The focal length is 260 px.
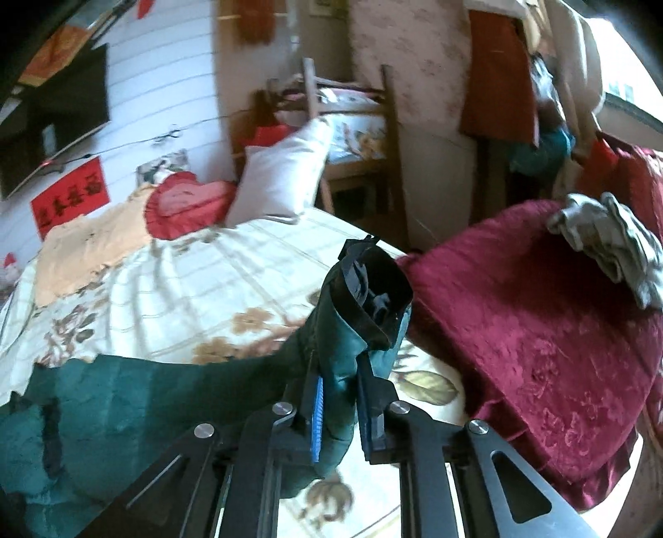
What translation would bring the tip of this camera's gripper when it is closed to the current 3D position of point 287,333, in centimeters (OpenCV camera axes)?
(-5.6, 1.1, 17.1)

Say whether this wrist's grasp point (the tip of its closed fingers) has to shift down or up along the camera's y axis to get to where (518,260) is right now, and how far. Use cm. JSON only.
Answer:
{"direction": "up", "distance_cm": 8.5}

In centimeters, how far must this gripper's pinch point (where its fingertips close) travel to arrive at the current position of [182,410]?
16.8

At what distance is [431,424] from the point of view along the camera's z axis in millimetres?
67

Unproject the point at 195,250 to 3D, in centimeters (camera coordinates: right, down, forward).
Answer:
(-31.3, -9.7, 51.3)

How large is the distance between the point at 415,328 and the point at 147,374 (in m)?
0.31

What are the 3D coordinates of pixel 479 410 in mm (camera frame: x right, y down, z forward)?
(128, 102, 181)

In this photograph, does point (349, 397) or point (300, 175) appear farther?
point (300, 175)

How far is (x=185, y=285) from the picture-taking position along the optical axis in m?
0.40

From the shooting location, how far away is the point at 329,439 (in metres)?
0.11

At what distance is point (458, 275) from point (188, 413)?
356 mm

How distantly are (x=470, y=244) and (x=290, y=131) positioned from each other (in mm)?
767

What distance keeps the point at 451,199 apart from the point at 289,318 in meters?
1.02

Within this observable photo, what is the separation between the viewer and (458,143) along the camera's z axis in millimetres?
881

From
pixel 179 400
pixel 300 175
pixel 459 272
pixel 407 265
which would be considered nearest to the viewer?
pixel 179 400

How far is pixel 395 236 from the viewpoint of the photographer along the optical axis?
1024 millimetres

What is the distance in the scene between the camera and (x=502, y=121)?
0.64m

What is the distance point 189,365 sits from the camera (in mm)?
232

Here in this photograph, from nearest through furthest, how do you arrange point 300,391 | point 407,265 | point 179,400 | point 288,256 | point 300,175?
point 300,391, point 179,400, point 407,265, point 288,256, point 300,175

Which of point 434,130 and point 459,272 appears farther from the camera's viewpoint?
point 434,130

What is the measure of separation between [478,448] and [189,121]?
1.29 meters

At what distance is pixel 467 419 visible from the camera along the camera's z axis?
19.5cm

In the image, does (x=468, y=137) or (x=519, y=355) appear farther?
(x=468, y=137)

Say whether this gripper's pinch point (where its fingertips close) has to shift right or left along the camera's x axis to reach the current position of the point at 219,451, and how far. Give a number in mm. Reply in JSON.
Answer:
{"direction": "left", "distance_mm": 35}

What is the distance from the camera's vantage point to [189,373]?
8.74 inches

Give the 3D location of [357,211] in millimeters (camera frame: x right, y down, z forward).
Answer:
(100, -348, 1035)

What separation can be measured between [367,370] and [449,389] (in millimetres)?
172
